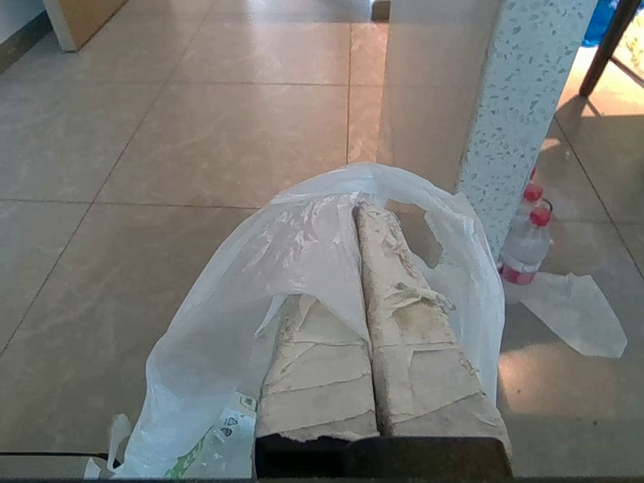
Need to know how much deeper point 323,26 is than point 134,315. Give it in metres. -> 0.97 m.
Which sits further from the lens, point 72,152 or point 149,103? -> Point 149,103.
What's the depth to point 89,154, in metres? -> 1.24 m.
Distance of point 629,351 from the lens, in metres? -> 0.84 m.
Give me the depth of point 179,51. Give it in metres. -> 1.70 m.
